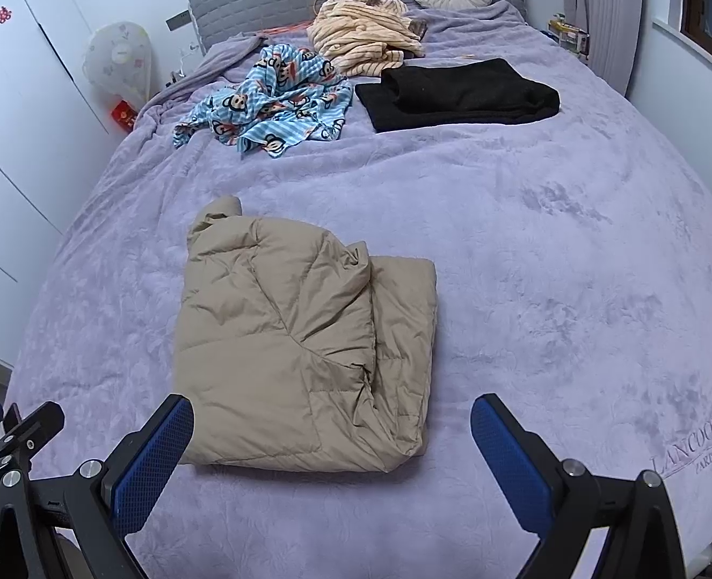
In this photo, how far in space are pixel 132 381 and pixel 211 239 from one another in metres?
0.269

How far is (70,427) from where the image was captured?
378mm

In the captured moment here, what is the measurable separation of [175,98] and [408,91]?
942mm

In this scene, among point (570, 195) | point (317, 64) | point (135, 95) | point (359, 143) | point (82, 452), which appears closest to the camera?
point (82, 452)

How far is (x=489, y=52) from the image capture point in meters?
0.849

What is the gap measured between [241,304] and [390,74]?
2.032 ft

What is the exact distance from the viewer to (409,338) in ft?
1.075

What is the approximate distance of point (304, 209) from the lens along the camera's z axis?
55.6 cm

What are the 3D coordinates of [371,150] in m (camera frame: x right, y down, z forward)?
(0.033, -0.271, 0.604)

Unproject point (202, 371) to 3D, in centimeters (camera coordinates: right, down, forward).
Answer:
(-15.8, 8.5, 30.9)

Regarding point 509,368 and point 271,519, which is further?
point 509,368

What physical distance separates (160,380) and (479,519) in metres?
0.466

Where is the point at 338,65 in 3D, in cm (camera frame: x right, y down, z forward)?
(-3.8, -68.6, 84.5)

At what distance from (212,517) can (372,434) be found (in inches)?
9.11

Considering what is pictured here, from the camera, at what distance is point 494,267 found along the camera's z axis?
1.463 feet

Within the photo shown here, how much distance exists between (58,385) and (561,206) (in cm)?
99.6

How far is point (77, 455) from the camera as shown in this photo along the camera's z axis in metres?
0.347

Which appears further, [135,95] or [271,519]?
[135,95]

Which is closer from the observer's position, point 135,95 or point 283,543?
point 283,543

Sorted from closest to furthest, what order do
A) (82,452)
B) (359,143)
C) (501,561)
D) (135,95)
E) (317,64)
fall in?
1. (501,561)
2. (82,452)
3. (359,143)
4. (317,64)
5. (135,95)

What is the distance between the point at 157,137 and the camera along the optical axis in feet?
2.805

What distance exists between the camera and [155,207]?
64.0 cm

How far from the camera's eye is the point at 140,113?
93.5 cm
